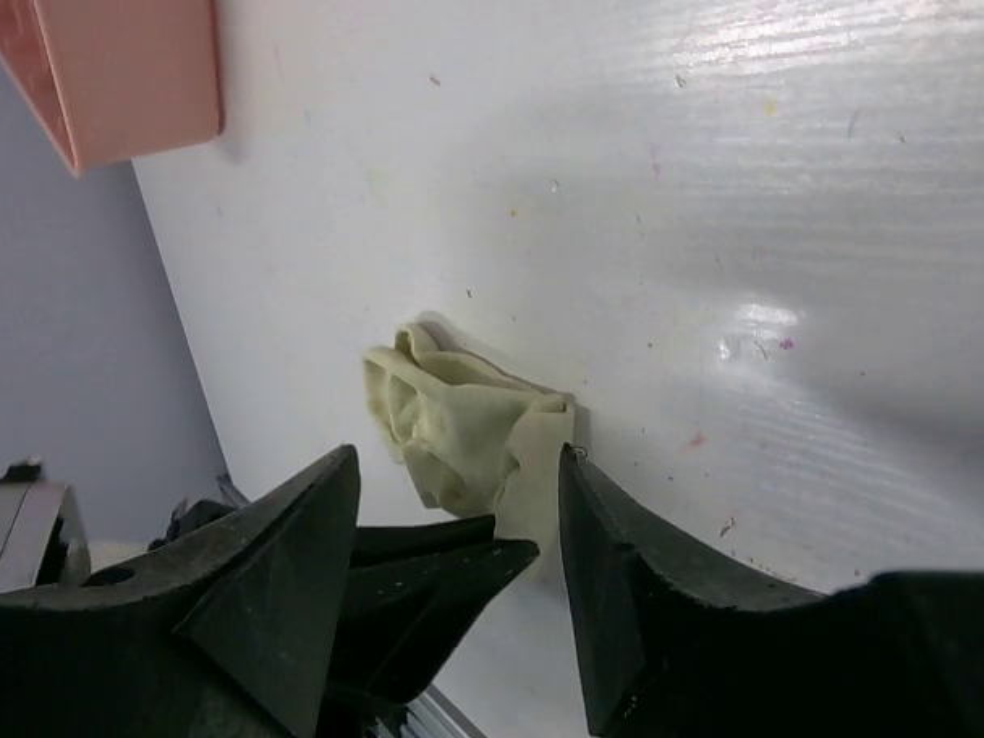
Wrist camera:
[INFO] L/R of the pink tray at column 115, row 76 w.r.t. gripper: Left.
